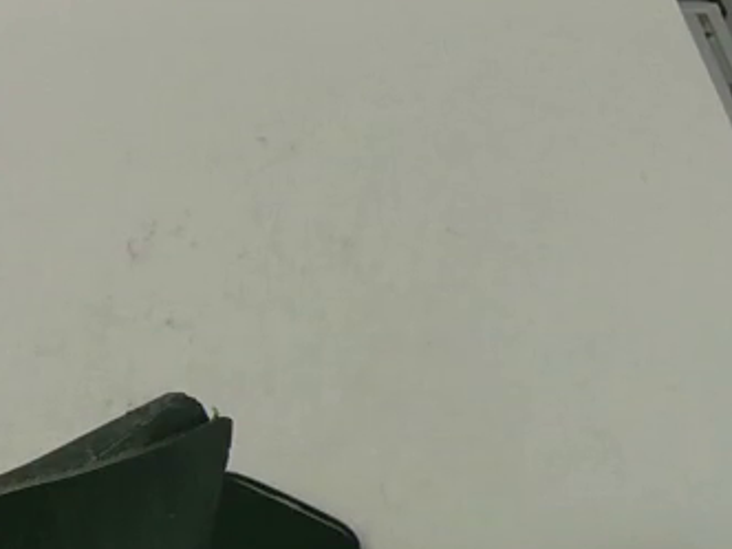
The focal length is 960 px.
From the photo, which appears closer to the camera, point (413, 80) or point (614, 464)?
point (614, 464)

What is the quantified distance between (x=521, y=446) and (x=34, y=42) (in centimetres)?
37.3

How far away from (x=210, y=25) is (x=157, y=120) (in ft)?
0.29

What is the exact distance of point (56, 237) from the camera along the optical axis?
1.627ft

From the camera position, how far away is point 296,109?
55.6 cm

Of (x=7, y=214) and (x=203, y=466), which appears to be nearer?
(x=203, y=466)

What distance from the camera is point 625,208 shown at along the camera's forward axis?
509 millimetres

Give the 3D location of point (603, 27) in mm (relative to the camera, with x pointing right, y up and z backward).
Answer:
(154, 160, -609)

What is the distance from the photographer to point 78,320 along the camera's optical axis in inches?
18.25

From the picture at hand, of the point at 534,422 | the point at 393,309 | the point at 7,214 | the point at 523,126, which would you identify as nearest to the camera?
the point at 534,422

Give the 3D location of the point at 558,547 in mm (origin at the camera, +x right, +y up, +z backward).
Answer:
(81, -114, -389)

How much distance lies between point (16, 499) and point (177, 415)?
37 millimetres

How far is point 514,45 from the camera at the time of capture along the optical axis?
596mm

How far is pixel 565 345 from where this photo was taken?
0.45m

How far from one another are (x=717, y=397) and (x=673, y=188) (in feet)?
0.45

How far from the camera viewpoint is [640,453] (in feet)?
1.36

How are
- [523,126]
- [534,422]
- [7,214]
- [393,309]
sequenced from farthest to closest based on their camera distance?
[523,126] → [7,214] → [393,309] → [534,422]

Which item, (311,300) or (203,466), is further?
(311,300)

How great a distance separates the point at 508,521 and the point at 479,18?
345 mm

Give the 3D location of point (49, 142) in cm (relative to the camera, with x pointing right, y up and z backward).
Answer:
(-16.4, 7.0, -53.7)

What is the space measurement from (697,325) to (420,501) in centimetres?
16.8

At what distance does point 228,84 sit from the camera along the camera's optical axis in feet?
1.87

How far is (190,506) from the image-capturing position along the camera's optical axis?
0.461ft
